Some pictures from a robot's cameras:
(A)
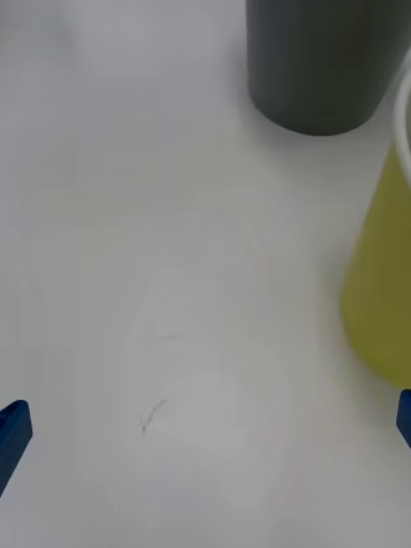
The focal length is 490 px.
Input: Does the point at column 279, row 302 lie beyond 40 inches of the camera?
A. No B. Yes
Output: A
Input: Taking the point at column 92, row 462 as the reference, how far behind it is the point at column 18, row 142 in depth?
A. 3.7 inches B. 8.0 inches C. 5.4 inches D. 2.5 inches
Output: C
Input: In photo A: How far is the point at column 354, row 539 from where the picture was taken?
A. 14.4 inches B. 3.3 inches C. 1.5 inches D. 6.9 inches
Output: A
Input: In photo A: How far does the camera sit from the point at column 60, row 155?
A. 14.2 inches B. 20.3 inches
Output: B
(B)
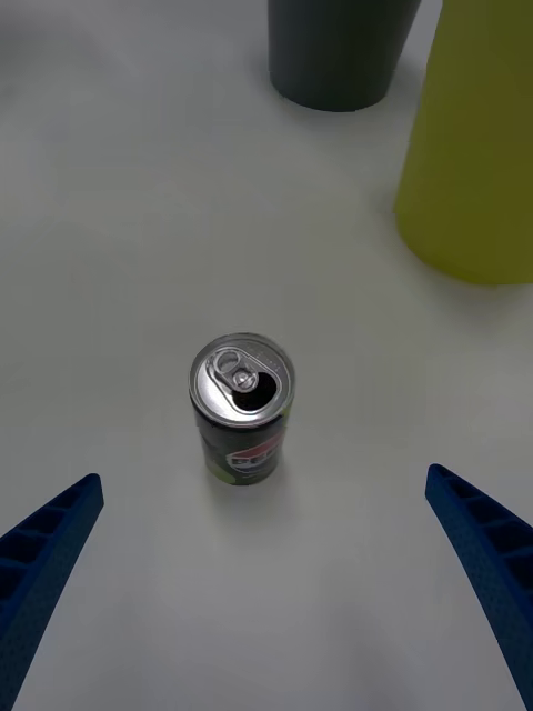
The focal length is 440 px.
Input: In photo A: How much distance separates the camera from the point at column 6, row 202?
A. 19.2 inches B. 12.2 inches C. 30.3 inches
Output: A
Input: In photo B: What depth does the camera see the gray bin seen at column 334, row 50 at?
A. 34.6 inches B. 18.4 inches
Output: B
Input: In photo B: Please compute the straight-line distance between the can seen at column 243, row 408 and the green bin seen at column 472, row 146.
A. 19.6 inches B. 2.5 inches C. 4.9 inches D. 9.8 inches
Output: D
